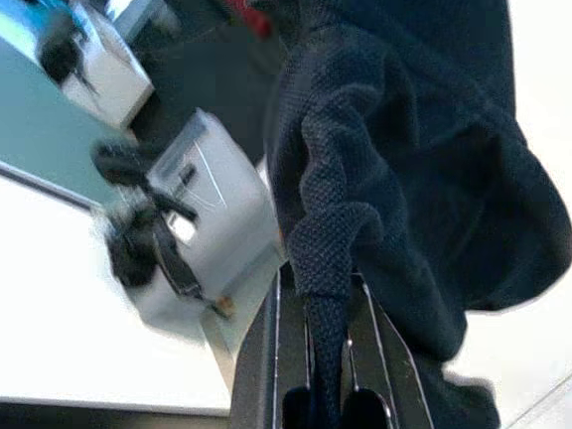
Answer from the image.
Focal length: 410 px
Estimate depth: the knit fabric at 378,179. (in inches)
Answer:
Around 4.0 inches.
Seen from the camera, which is farther off, the point at 336,178 or the point at 176,169?
Answer:
The point at 176,169.
checking depth order, the point at 438,43 or the point at 338,234 nearer the camera?
Answer:
The point at 338,234.
The point at 548,238 — depth? (in inches)
Answer:
Around 6.2 inches.
Distance from camera: which is greater, the point at 405,22 or the point at 219,365?
Answer:
The point at 219,365.
What is the direct line distance between the knit fabric at 378,179 and the point at 176,169? (in inches)
Answer:
Around 45.7 inches.
Please give distance of the point at 405,22 from the point at 336,178. (in inches)
Answer:
Around 2.4 inches.
Tell me the distance between the point at 219,365 and the point at 338,234. (in inches)
Answer:
Around 43.5 inches.
